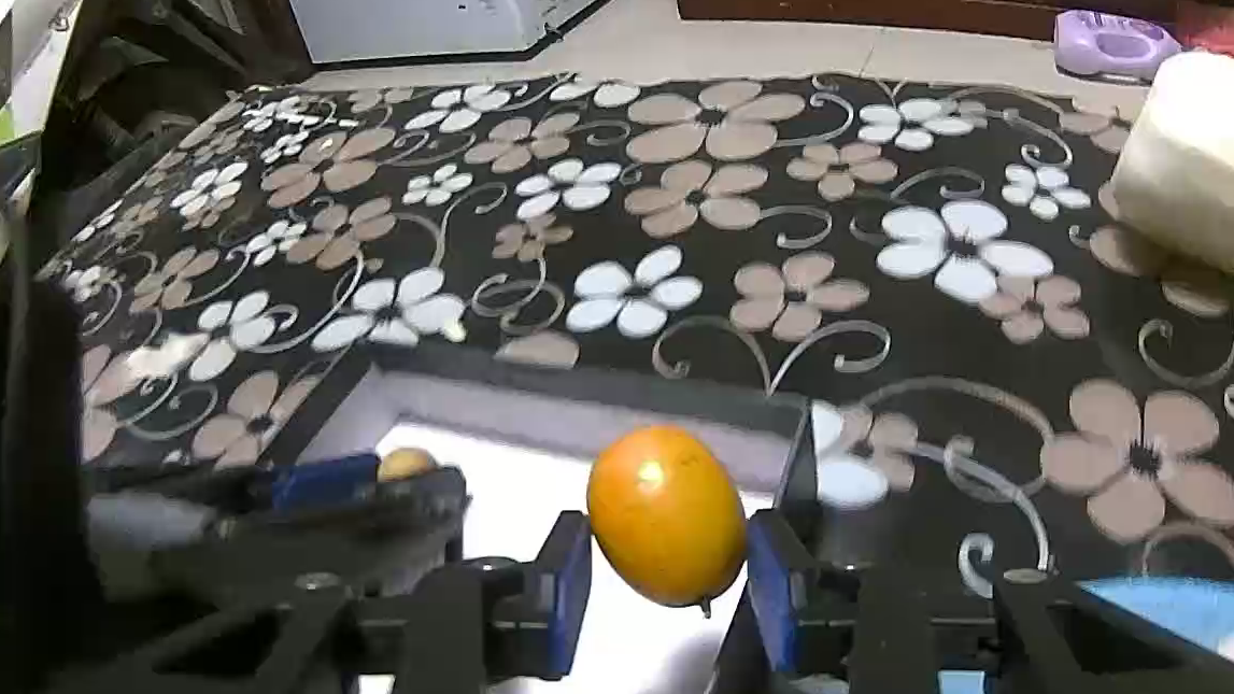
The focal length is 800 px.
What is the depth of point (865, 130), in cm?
41.8
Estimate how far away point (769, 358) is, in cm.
30.4
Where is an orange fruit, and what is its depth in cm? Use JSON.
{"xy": [660, 500], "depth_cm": 13.6}
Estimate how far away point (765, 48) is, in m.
1.655
